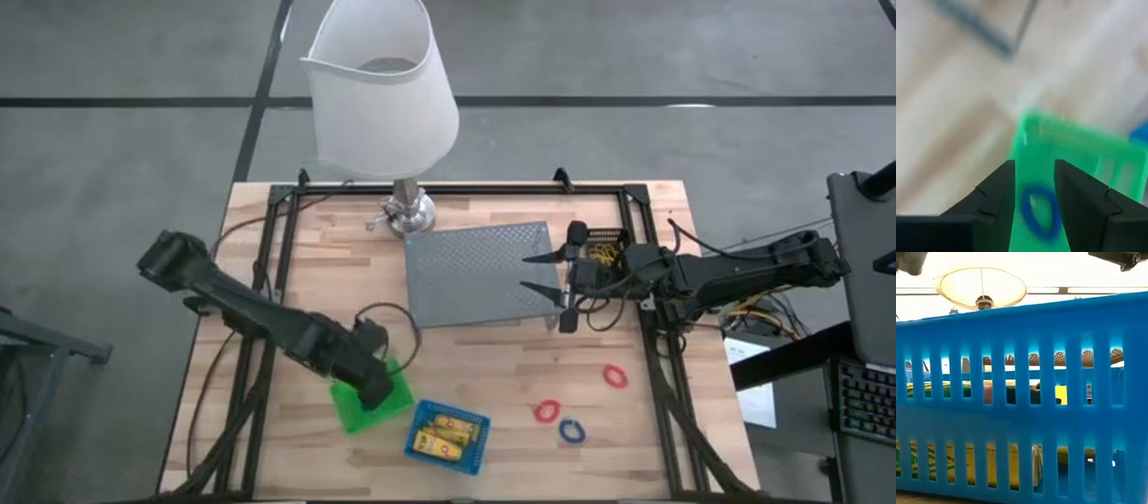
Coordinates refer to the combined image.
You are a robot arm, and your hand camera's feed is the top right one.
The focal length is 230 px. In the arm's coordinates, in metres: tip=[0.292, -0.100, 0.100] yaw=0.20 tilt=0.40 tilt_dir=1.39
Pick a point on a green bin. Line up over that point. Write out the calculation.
Green bin: at (1084, 161)
Going straight down, the gripper lands at: (1008, 150)
Error right in the picture ≈ 0.075 m
Error up in the picture ≈ -0.011 m
Picture right, in the arm's axes = (cos(yaw), sin(yaw)) = (cos(0.20), sin(0.20)) = (0.980, 0.199)
Picture up, in the arm's axes = (-sin(yaw), cos(yaw)) = (-0.199, 0.980)
Move = error right * picture right + error up * picture up = 0.075 * (0.980, 0.199) + (-0.011) * (-0.199, 0.980) = (0.076, 0.004) m
Target = tip + move = (0.292, -0.100) + (0.076, 0.004) = (0.368, -0.096) m
Length of the move = sqrt(0.076^2 + 0.004^2) = 0.076 m
Already lined up (within 0.02 m)? 0.076 >= 0.02, so no
